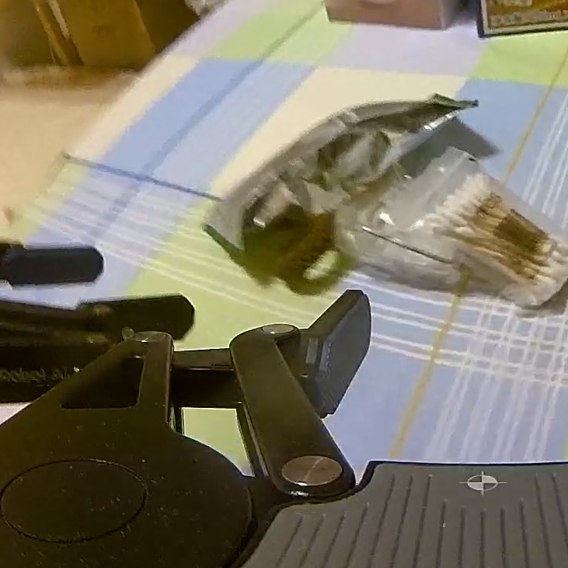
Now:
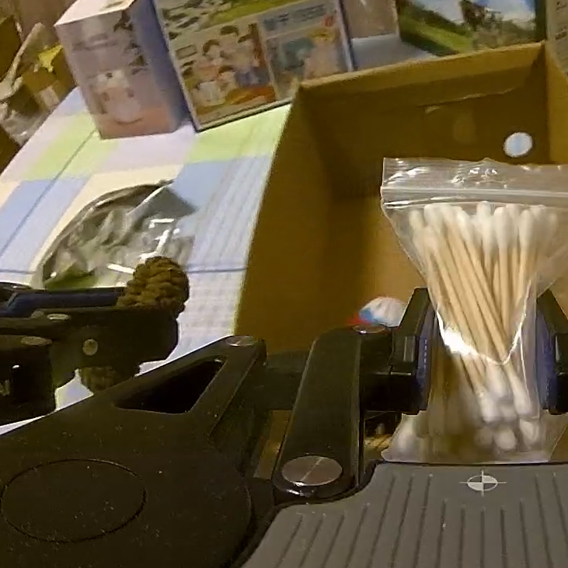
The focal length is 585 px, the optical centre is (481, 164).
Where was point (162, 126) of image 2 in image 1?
[428, 18]
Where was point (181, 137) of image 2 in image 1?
[457, 39]
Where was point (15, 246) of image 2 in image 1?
[186, 149]
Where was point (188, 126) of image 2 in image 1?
[468, 26]
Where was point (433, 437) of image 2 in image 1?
out of view
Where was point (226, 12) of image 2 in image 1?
out of view
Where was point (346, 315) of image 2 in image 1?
out of view
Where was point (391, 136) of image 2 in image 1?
out of view
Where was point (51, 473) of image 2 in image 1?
on the gripper
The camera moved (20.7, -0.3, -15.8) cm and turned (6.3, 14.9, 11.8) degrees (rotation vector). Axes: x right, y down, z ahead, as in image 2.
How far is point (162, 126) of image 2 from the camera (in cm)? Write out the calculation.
Same point in image 1: (428, 18)
Lens distortion: too large to triangulate
Depth ≈ 68.1 cm
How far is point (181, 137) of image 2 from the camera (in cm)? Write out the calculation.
Same point in image 1: (457, 39)
Lens distortion: too large to triangulate
Depth ≈ 67.9 cm
